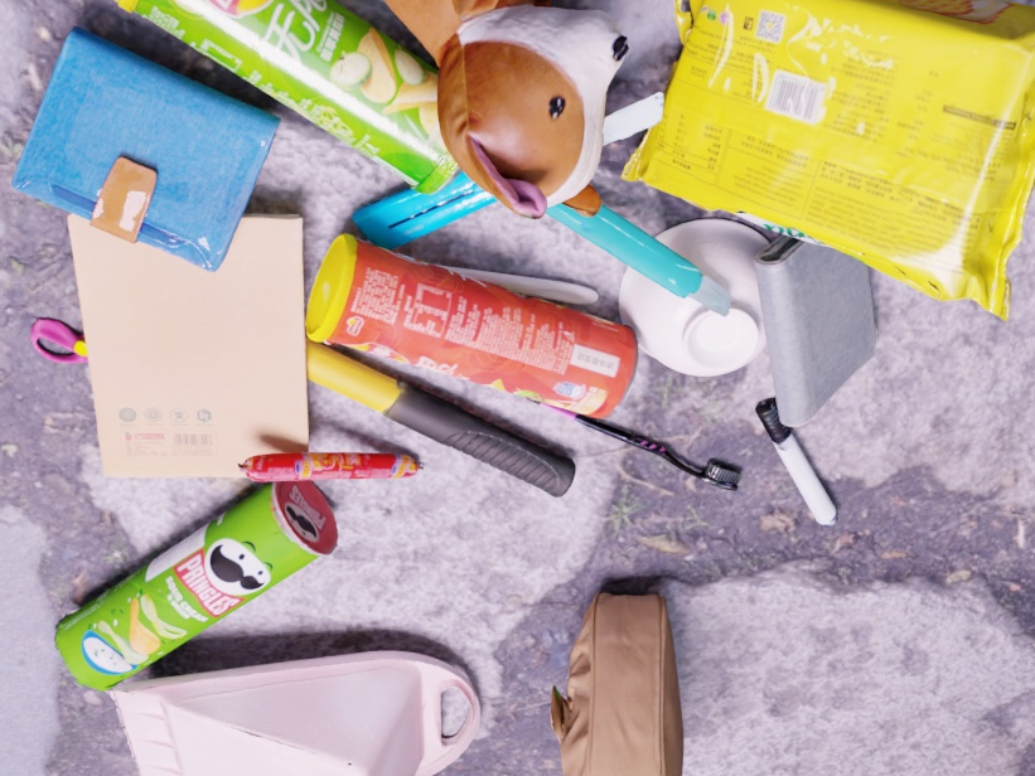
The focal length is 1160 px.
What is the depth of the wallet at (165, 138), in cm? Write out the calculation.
Opposite edges: (39, 106), (252, 194)
Physical size across the line of sight ≈ 13.8 cm
Size in the image = sqrt((252 - 39)^2 + (194 - 106)^2) = 230 px
Distance = focal length * physical size / size in the image = 1160 * 13.8 / 230 = 69.6 cm
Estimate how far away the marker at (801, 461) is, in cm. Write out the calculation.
Opposite edges: (762, 399), (833, 525)
Physical size across the line of sight ≈ 11.0 cm
Size in the image = sqrt((833 - 762)^2 + (525 - 399)^2) = 145 px
Distance = focal length * physical size / size in the image = 1160 * 11.0 / 145 = 88.0 cm
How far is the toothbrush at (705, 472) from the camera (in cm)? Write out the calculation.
Opposite edges: (552, 407), (739, 478)
Physical size across the line of sight ≈ 15.0 cm
Size in the image = sqrt((739 - 552)^2 + (478 - 407)^2) = 200 px
Distance = focal length * physical size / size in the image = 1160 * 15.0 / 200 = 87.0 cm
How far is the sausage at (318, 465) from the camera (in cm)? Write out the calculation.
Opposite edges: (240, 468), (417, 462)
Physical size across the line of sight ≈ 12.7 cm
Size in the image = sqrt((417 - 240)^2 + (468 - 462)^2) = 177 px
Distance = focal length * physical size / size in the image = 1160 * 12.7 / 177 = 83.2 cm
